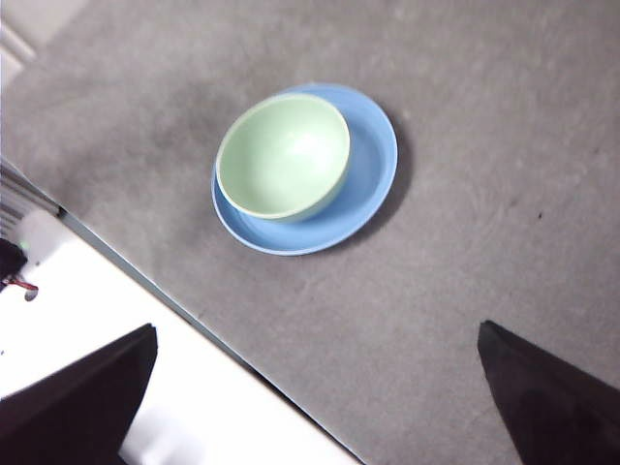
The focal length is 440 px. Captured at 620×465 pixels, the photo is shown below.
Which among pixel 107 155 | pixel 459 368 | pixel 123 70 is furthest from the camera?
pixel 123 70

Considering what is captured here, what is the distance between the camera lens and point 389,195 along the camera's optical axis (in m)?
0.432

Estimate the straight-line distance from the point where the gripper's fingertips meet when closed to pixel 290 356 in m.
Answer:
0.285

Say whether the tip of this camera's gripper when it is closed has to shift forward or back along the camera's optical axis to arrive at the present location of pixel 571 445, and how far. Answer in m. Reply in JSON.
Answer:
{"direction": "back", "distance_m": 0.038}

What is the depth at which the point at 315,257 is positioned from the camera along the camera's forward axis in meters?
0.428

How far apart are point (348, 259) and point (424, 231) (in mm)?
76

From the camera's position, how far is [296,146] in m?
0.474

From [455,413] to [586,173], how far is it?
9.34 inches

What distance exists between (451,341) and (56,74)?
67.2 centimetres

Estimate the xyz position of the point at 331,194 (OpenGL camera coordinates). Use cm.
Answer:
(1.3, 3.4, -40.5)

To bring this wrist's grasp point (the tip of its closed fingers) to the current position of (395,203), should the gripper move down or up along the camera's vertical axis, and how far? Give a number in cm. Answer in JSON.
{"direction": "up", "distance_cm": 5.6}

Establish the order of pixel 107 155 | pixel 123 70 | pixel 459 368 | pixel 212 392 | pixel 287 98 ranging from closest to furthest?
pixel 459 368, pixel 212 392, pixel 287 98, pixel 107 155, pixel 123 70

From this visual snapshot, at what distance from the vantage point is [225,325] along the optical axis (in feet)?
1.393

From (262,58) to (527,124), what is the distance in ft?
1.073

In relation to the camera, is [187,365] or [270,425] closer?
[270,425]

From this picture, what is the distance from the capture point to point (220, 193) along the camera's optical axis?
18.71 inches

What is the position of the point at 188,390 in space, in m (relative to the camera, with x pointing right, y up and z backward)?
(-0.120, -0.148, -0.406)

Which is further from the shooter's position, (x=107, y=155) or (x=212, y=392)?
(x=107, y=155)

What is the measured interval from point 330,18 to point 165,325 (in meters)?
0.416

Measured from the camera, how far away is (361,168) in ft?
1.474

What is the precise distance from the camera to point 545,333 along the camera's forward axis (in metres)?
0.347

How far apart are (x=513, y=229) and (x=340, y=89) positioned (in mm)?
233

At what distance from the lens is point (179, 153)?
0.532m

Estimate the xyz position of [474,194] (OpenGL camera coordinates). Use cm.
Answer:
(14.6, 3.4, -40.8)

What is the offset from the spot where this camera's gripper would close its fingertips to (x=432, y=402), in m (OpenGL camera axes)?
(0.090, -0.107, -0.226)

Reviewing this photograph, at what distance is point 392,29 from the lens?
0.518 meters

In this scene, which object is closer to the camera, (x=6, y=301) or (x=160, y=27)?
(x=6, y=301)
